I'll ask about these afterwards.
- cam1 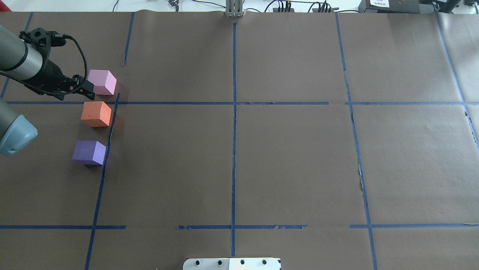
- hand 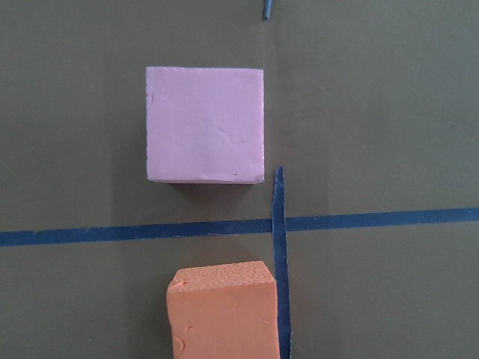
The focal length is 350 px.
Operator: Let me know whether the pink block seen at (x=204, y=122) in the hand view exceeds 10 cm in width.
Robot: No.
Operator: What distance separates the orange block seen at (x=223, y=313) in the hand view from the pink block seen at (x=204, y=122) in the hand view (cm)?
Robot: 10.8
